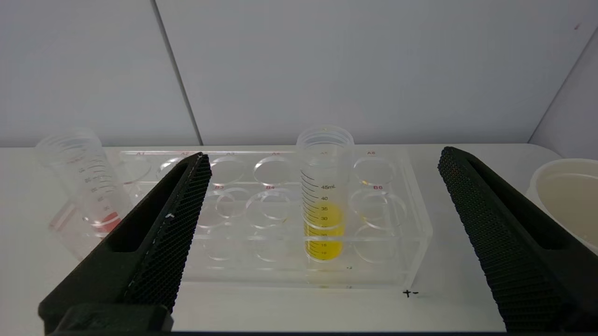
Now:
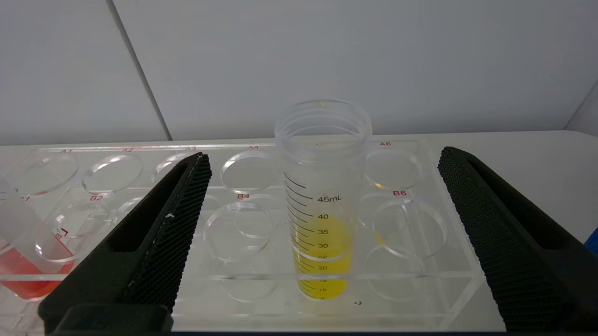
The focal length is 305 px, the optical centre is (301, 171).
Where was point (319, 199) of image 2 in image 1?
[322, 186]
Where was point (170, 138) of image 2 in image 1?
[201, 143]
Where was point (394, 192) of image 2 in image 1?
[374, 187]
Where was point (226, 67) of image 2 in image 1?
[250, 89]
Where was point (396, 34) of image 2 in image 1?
[382, 66]
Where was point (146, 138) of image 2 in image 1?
[182, 143]
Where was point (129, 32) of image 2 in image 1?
[178, 63]
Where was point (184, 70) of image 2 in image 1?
[217, 91]
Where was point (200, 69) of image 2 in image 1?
[230, 90]
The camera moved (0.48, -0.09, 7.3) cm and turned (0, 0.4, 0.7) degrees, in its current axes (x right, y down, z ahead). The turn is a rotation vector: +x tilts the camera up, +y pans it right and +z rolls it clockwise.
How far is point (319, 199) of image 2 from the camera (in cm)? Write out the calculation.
Match in image 1: (322, 186)
Lens distortion: small
Without the rotation = (322, 186) rotated by (0, -0.4, -0.7) degrees = (320, 186)
Parallax in y = 186 - 199 = -13 px
Pixels from centre = 186 - 171 = 15 px
Depth = (focal length * move down - pixels from centre * move ahead) / parallax = (305 * (-0.09) - 15 * 7.3) / (-13) = (-27.45 - 109.5) / (-13) = -136.95 / (-13) = 10.5 cm
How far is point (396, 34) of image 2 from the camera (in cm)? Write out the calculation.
Match in image 1: (382, 66)
Lens distortion: small
Without the rotation = (382, 66) rotated by (0, -0.4, -0.7) degrees = (378, 65)
Parallax in y = 65 - 34 = 31 px
Pixels from centre = 65 - 171 = -106 px
Depth = (focal length * move down - pixels from centre * move ahead) / parallax = (305 * (-0.09) - (-106) * 7.3) / 31 = (-27.45 - (-773.8)) / 31 = 746.35 / 31 = 24.1 cm
